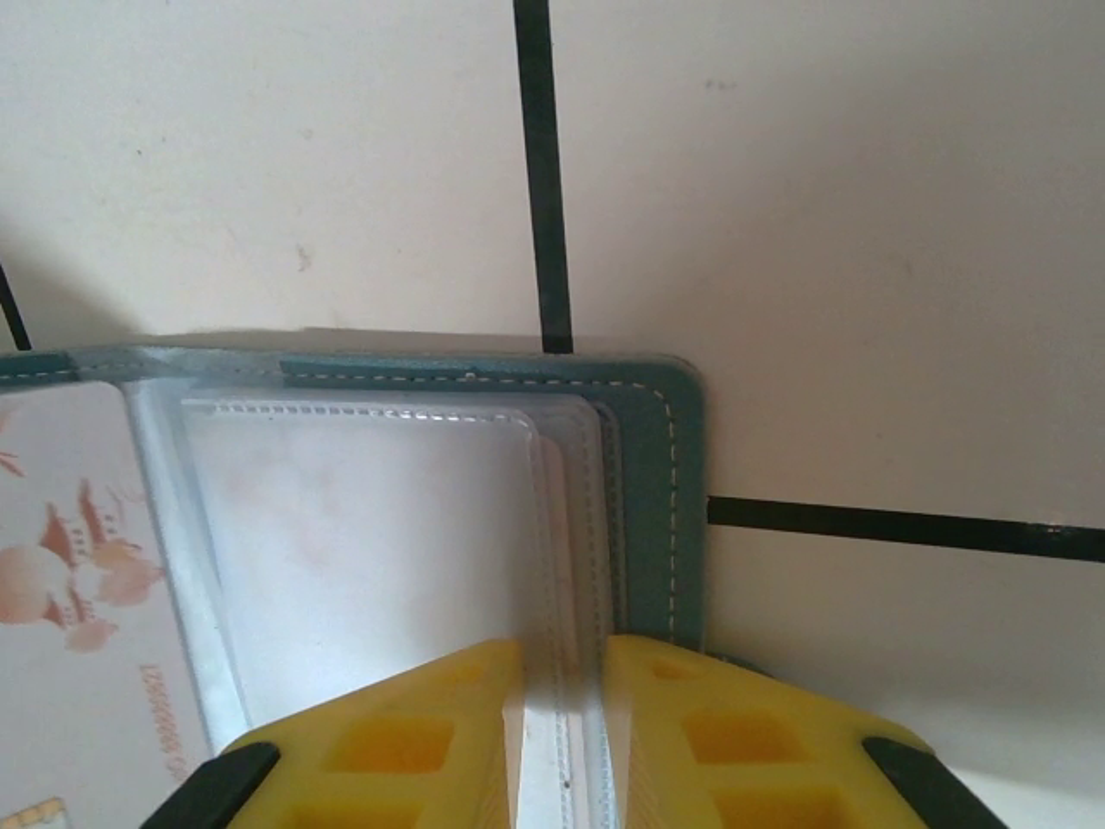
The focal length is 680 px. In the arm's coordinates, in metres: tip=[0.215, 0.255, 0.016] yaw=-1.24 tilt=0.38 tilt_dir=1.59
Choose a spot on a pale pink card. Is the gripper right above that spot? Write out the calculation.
Pale pink card: pixel (101, 726)
Spot straight below the gripper: (567, 673)
Offset right in the image ≈ -0.071 m
Offset up in the image ≈ -0.016 m
Image right, in the arm's axes = (cos(yaw), sin(yaw)) = (cos(-1.24), sin(-1.24)) = (0.325, -0.946)
Image up, in the arm's axes = (-sin(yaw), cos(yaw)) = (0.946, 0.325)
Move = offset right × image right + offset up × image up = -0.071 × (0.325, -0.946) + (-0.016) × (0.946, 0.325) = (-0.038, 0.062) m
New position = tip + move = (0.215, 0.255) + (-0.038, 0.062) = (0.177, 0.317) m
Length of the move = √((-0.038)² + 0.062²) = 0.073 m
Lined up (within 0.02 m)? 0.073 ≥ 0.02, so no
